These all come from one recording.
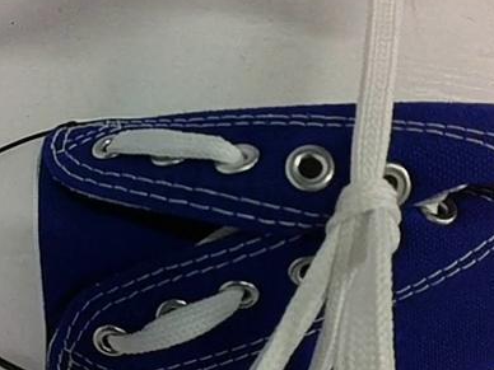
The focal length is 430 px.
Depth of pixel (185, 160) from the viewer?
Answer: about 93 millimetres
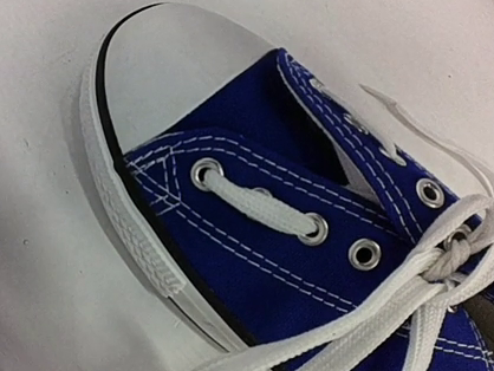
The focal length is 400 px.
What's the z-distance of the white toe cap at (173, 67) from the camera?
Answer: about 125 millimetres
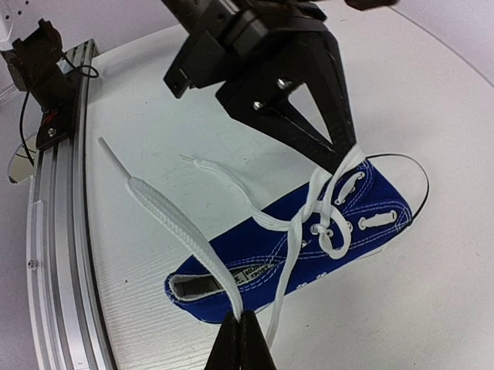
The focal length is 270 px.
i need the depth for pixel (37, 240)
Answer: about 244 millimetres
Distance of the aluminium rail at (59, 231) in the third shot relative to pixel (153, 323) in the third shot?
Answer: about 152 millimetres
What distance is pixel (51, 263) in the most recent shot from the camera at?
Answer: about 229 millimetres
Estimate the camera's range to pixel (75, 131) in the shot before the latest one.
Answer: about 151 millimetres
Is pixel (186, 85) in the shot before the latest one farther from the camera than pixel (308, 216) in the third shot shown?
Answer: no
